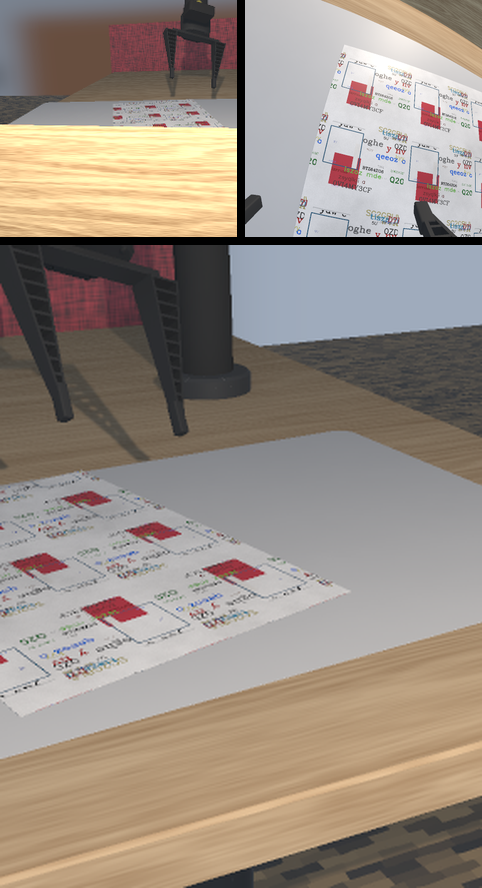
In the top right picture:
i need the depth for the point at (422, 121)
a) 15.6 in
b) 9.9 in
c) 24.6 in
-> b
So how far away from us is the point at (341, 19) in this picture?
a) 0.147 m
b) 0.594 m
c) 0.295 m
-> c
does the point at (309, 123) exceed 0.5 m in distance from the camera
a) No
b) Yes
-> a
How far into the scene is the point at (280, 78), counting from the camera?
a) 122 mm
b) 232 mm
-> b
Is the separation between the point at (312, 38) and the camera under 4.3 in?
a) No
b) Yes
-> a
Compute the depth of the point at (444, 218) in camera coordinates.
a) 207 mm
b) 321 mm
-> a
